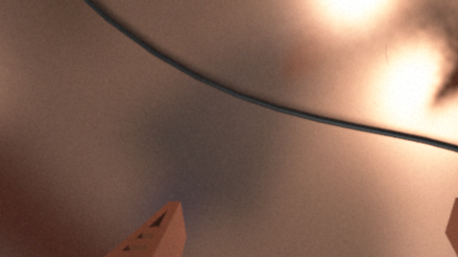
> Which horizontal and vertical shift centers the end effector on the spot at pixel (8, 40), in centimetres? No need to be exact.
For the TCP to aim directly at the spot at pixel (8, 40), the required in-plane correction is 17 cm to the left and 4 cm up.
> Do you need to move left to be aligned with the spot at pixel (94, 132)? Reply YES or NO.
YES
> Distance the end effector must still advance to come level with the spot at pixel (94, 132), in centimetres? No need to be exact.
Counting only the direction the gripper points, the spot at pixel (94, 132) is ahead of the jaw tips by 11 cm.
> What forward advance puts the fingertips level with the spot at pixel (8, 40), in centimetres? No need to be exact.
Only counting the approach direction, the spot at pixel (8, 40) is forward of the fingertip plane by 11 cm.
